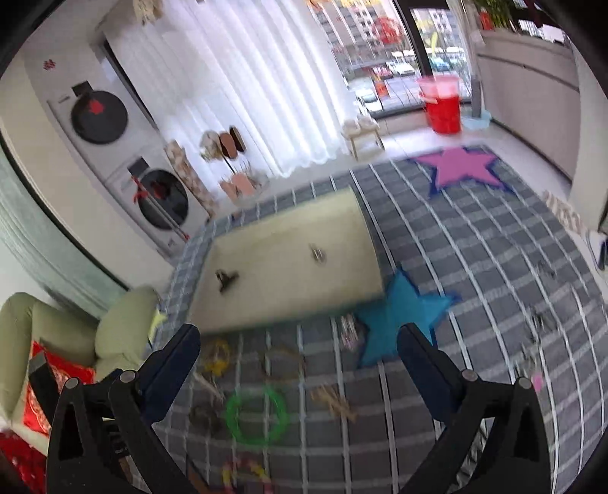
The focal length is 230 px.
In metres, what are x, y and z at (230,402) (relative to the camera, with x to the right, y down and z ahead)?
(-0.080, 0.170, 0.232)

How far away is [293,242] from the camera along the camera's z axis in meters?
0.38

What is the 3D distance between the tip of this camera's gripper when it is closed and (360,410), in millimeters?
133

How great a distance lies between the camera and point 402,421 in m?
0.16

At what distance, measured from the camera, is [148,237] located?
133.0 cm

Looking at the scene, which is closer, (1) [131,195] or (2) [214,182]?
(1) [131,195]

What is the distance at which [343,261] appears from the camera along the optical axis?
30.9 cm

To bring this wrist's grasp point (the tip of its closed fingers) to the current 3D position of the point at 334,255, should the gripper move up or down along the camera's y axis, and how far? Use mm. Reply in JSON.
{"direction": "up", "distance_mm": 42}

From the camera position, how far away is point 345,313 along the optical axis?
24.7 cm

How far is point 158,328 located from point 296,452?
36.3 centimetres

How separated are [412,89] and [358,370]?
2148mm

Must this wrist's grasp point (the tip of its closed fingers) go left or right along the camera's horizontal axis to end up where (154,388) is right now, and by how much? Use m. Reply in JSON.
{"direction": "left", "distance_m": 0.049}

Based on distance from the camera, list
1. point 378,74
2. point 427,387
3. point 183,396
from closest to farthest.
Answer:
point 427,387
point 183,396
point 378,74

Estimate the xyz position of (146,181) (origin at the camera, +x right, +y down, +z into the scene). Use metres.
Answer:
(-1.081, -0.556, 1.355)

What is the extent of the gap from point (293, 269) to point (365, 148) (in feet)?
5.55

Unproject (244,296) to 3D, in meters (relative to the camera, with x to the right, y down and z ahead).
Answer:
(-0.081, 0.056, 0.345)

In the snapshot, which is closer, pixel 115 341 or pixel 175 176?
pixel 115 341

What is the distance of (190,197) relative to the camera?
70.58 inches

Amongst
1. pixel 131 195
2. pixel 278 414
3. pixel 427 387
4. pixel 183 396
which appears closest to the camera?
pixel 427 387

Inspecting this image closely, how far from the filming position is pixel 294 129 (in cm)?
164.3

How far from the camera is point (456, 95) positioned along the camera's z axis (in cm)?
109.5

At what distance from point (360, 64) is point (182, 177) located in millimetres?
1717

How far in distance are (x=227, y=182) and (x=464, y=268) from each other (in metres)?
1.85

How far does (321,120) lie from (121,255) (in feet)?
5.34

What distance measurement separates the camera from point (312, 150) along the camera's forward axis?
178.4 centimetres

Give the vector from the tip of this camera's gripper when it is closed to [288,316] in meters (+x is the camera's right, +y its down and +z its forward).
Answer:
(-0.012, 0.026, 0.122)

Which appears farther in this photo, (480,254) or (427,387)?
(480,254)
